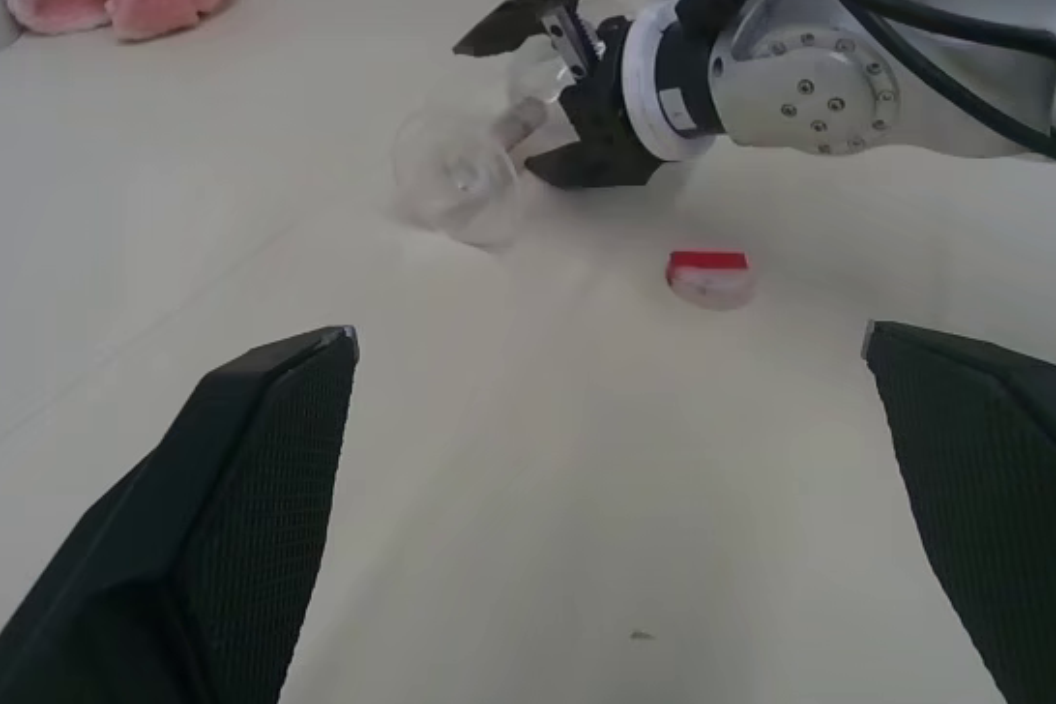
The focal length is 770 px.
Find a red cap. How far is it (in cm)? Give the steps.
Pixel: (710, 273)
Edge pixels: (666, 280), (753, 280)
Size in pixels = 753 - 666 = 87 px
Physical size: about 3.7 cm
Depth = focal length * physical size / size in pixels = 770 * 3.7 / 87 = 32.7 cm
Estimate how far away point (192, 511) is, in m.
0.061
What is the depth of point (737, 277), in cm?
32.8
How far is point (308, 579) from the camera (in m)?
0.083
